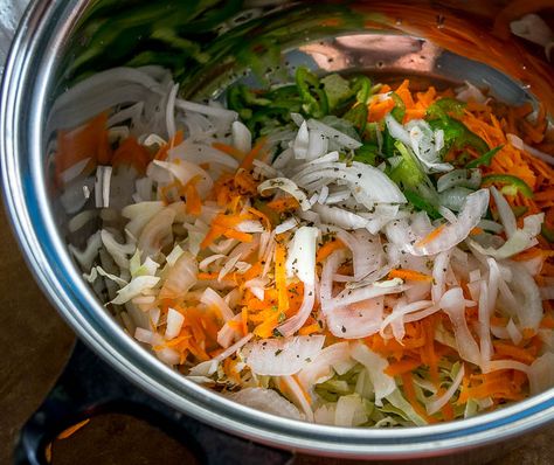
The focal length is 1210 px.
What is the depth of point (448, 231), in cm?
61.5
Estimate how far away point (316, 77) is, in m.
0.72
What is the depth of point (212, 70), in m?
0.72
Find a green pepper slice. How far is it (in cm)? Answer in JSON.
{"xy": [458, 134], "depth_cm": 66.2}
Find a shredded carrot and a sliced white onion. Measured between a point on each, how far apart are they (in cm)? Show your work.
Shredded carrot: at (281, 276), depth ≈ 59.7 cm
Sliced white onion: at (282, 354), depth ≈ 58.7 cm
Difference across the image ≈ 3.8 cm
Depth difference = 59.7 - 58.7 = 1.0 cm
Distance = sqrt(difference across the image^2 + depth difference^2) = sqrt(3.8^2 + 1.0^2) = 3.9 cm
